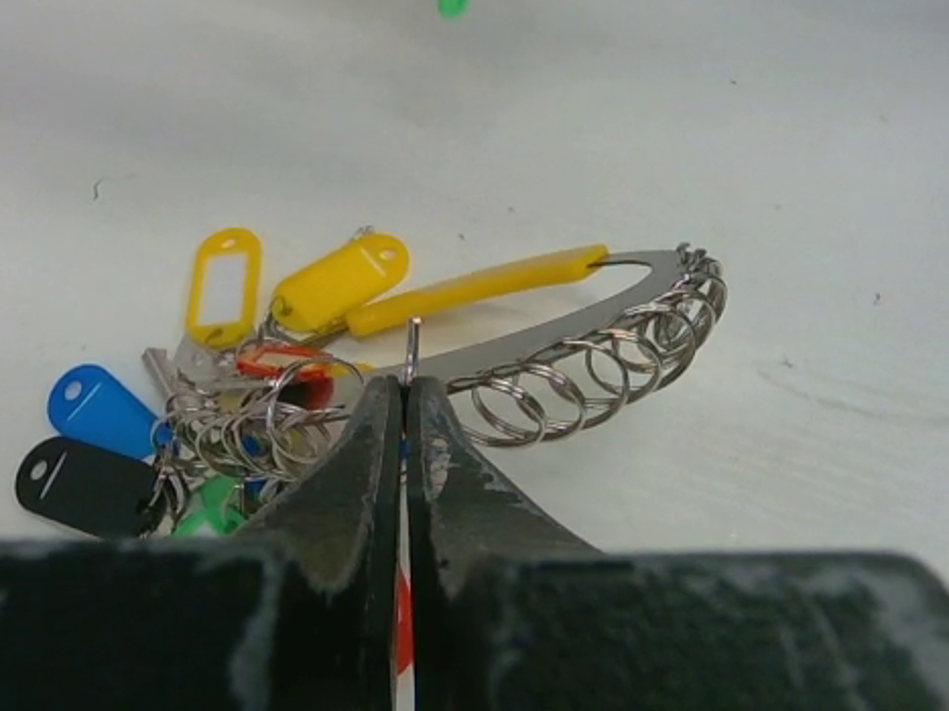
Operator: If every pixel's x is replaced by image width minus x, does the black tag at (74, 484) then sit to the right or left of the yellow tag at (228, 263)?
[1] right
[2] left
Robot: 1
Operator: Project the centers of the yellow tag at (228, 263) and the black tag at (74, 484) onto the image's horizontal axis. Which end of the resulting interval, left or right, comes from the black tag at (74, 484)?
[1] right
[2] left
Robot: 2
Operator: When handing tools across in bottom-to-top image order, which of the black tag at (74, 484) or the yellow tag at (228, 263) passes over first?
[1] the black tag
[2] the yellow tag
Robot: 1
